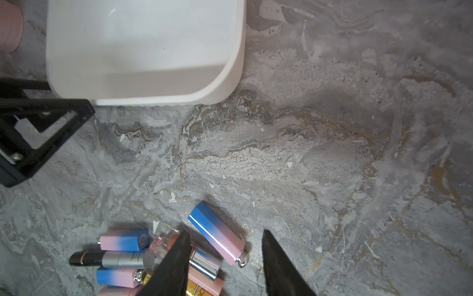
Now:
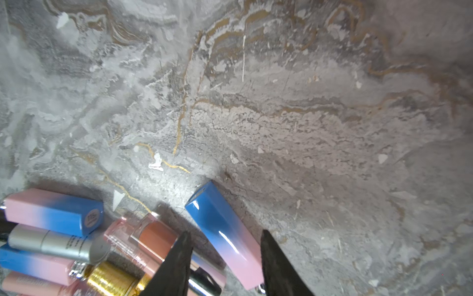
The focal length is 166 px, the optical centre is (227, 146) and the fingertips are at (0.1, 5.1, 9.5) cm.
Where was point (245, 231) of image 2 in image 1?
[227, 228]
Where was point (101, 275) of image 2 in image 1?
[149, 277]
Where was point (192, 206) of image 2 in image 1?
[191, 217]
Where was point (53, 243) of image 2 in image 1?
[124, 258]
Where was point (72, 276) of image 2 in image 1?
[135, 281]
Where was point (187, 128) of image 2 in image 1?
[185, 174]
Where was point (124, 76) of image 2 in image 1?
[151, 155]
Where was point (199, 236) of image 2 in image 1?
[203, 240]
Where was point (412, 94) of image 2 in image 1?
[290, 126]
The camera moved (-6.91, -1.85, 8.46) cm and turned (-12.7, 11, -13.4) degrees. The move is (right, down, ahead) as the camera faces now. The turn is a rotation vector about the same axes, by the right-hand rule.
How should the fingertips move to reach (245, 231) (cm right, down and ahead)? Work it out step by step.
In image 1: (227, 228)
Lens distortion: small
Corrected for the turn = (227, 228) rotated by (12.7, -11, 13.4) degrees = (182, 182)
Disparity in x = 182 - 245 = -63 px
Pixels from centre = 182 - 227 = -45 px
Depth = (focal length × move right - pixels from centre × move ahead) / disparity = (166 × (-6.91) - (-45) × 8.46) / (-63) = (-1147.06 - (-380.7)) / (-63) = -766.36 / (-63) = 12.2 cm
Right of the camera ≈ 1.3 cm
Down from the camera ≈ 5.9 cm
From the fingertips = (right, down, depth) - fingertips = (1.3, 5.9, 12.2) - (0.1, 5.1, 9.5) = (1.2, 0.8, 2.7) cm
If I closed now, would that point be between the fingertips? no
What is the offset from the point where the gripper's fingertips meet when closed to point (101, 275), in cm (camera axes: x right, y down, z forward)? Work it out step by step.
In image 1: (149, 277)
Lens distortion: small
Corrected for the turn = (149, 277) rotated by (12.7, -11, 13.4) degrees = (94, 214)
Disparity in y = 214 - 275 = -61 px
Pixels from centre = 214 - 146 = 68 px
Depth = (focal length × move down - pixels from centre × move ahead) / disparity = (166 × (-1.85) - 68 × 8.46) / (-61) = (-307.1 - 575.28) / (-61) = -882.38 / (-61) = 14.5 cm
Right of the camera ≈ -11.0 cm
Down from the camera ≈ 10.6 cm
From the fingertips = (right, down, depth) - fingertips = (-11.0, 10.6, 14.5) - (0.1, 5.1, 9.5) = (-11.1, 5.5, 5.0) cm
If I closed now, would that point be between the fingertips? no
